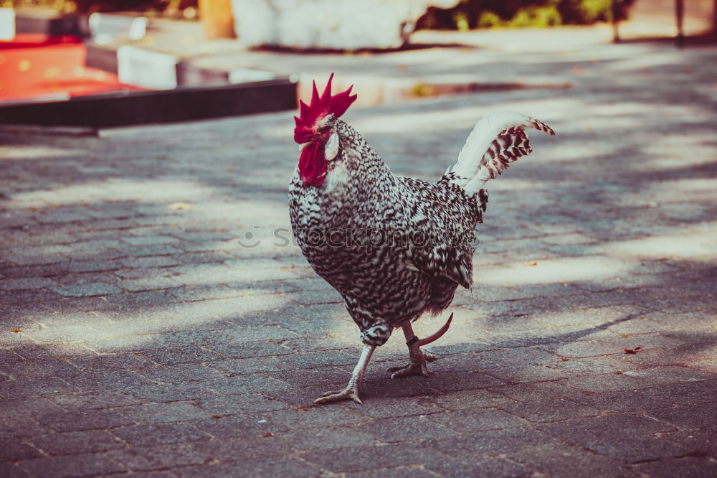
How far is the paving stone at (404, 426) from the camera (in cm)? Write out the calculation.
Opposite edges: (370, 434), (446, 426)
Real size ≈ 31.6 cm
Size in the image = √((446 − 370)² + (434 − 426)²) = 76 px
Focal length ≈ 850 px
Depth = focal length × real size / size in the image = 850 × 31.6 / 76 = 353.4 cm
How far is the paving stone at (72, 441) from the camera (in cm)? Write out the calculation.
Opposite edges: (36, 447), (121, 441)
Real size ≈ 33.8 cm
Size in the image = √((121 − 36)² + (447 − 441)²) = 85 px
Depth = focal length × real size / size in the image = 850 × 33.8 / 85 = 338.0 cm
